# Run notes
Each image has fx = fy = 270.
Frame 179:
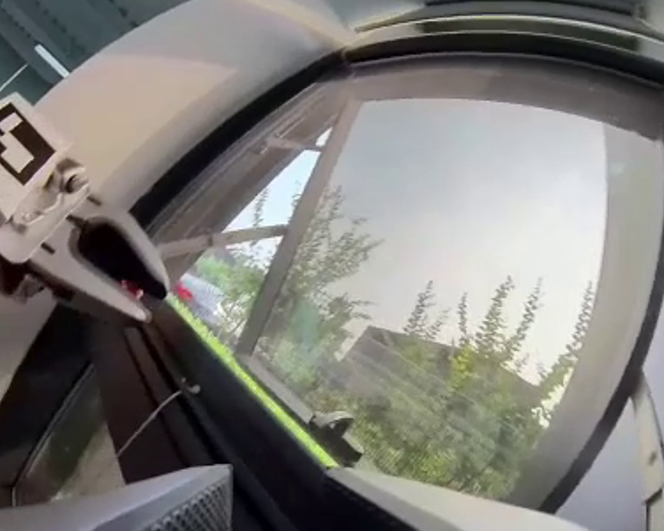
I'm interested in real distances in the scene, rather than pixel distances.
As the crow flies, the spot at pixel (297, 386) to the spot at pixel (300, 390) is 12mm.
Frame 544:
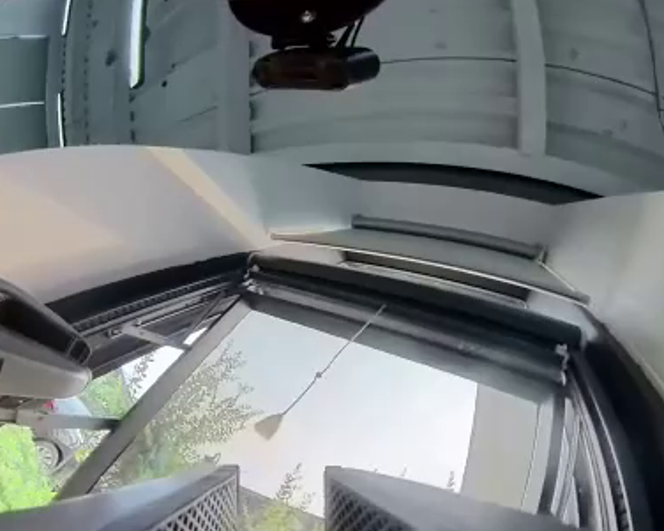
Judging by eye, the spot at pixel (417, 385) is 434mm from the camera.
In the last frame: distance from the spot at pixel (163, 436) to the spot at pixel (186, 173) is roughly 517mm
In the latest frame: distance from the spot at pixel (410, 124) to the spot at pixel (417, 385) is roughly 1362mm
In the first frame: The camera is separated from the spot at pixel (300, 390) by 527mm.
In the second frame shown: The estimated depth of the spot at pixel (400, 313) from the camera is 485mm.
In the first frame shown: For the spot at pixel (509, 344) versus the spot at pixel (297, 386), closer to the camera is the spot at pixel (509, 344).
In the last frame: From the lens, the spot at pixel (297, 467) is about 324mm away.
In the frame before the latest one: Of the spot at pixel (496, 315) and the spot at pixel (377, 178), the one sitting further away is the spot at pixel (377, 178).
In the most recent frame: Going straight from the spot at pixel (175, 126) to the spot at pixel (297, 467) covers 2909mm.
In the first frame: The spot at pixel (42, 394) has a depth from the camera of 291mm.
